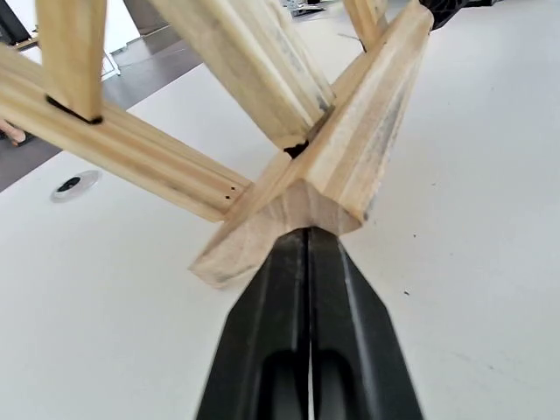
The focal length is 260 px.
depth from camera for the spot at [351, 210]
About 84 mm from the camera.
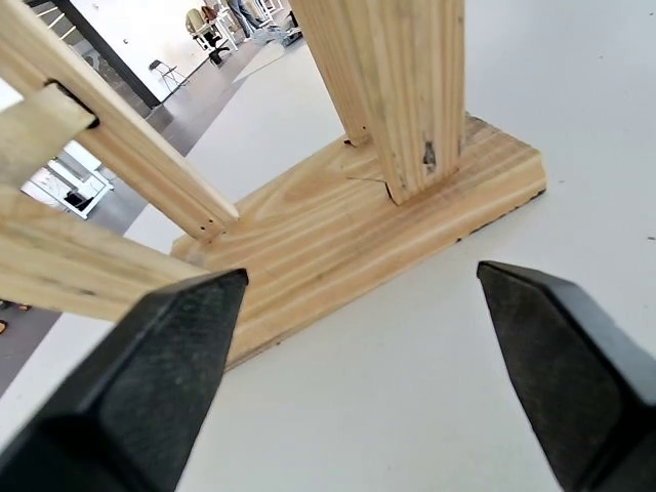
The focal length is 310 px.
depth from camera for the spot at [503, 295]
About 84 mm from the camera.
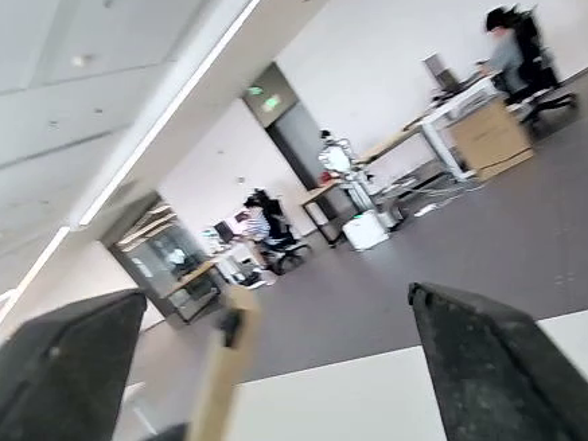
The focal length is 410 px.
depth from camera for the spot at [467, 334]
About 74 mm from the camera.
